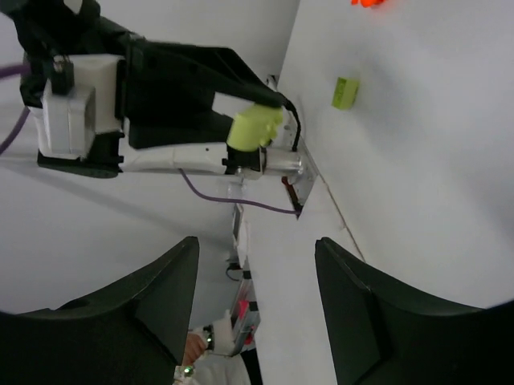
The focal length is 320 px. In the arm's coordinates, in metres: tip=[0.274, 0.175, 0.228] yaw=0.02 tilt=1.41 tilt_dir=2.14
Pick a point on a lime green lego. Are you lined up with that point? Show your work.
Lime green lego: pixel (254, 126)
Going straight down, the gripper lands: right of the image
Gap right in the image ~ -0.088 m
Gap up in the image ~ 0.092 m
Image right, in the arm's axes = (cos(yaw), sin(yaw)) = (cos(0.02), sin(0.02)) = (1.000, 0.020)
Image up, in the arm's axes = (-sin(yaw), cos(yaw)) = (-0.020, 1.000)
Move = gap right * image right + gap up * image up = -0.088 * (1.000, 0.020) + 0.092 * (-0.020, 1.000) = (-0.090, 0.090) m
New position = tip + move = (0.274, 0.175) + (-0.090, 0.090) = (0.184, 0.265) m
Distance to move = sqrt((-0.090)**2 + 0.090**2) = 0.127 m
Lined up (within 0.02 m)? 0.127 >= 0.02, so no
